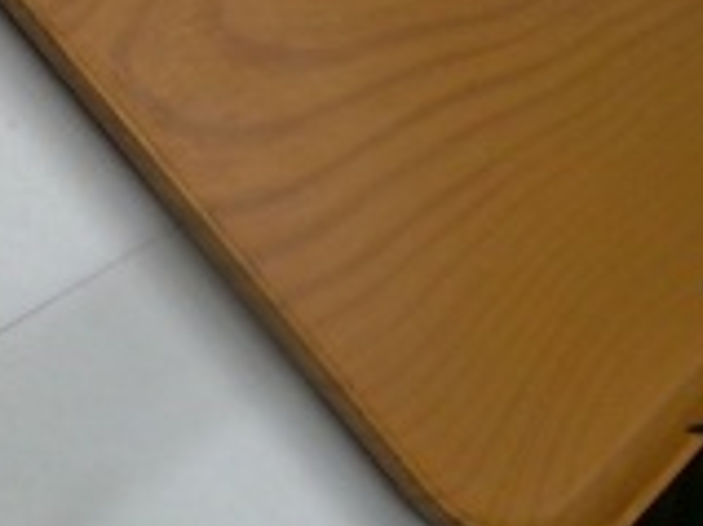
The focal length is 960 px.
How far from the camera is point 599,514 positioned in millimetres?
207

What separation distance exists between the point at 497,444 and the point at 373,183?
2.58 inches

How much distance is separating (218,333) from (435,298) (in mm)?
51

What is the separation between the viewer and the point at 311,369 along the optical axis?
0.195m

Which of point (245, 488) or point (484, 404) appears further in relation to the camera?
point (484, 404)

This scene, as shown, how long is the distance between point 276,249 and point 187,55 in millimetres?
52

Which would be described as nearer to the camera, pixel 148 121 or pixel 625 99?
pixel 148 121

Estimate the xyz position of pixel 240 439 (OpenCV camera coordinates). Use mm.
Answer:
(-22, 35, 188)

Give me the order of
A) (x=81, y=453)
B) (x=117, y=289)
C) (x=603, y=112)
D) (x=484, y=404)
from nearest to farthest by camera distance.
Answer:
(x=81, y=453) < (x=117, y=289) < (x=484, y=404) < (x=603, y=112)

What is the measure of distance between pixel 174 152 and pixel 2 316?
0.054m

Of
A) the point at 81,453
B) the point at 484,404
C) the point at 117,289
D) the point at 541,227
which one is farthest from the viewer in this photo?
the point at 541,227

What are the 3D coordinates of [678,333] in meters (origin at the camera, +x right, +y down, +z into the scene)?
(0.078, 0.018, 0.249)

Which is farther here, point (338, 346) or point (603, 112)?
point (603, 112)

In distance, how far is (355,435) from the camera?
201 millimetres

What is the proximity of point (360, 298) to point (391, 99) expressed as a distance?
0.058 m

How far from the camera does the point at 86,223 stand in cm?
19.7

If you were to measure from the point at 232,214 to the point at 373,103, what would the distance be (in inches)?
2.08

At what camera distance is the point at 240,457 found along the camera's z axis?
0.612ft

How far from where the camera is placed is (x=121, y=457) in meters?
0.175

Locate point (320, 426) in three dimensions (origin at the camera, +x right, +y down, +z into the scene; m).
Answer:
(-0.007, 0.034, 0.198)

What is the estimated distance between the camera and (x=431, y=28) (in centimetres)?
26.2

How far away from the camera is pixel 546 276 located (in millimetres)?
239

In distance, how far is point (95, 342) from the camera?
18.5cm
